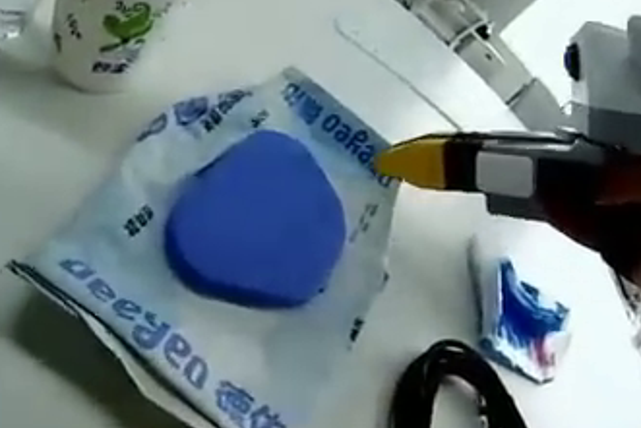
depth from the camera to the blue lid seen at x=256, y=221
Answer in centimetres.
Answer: Roughly 17.3 cm.
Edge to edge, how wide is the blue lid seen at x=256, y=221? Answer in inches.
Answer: Roughly 3.0 in.
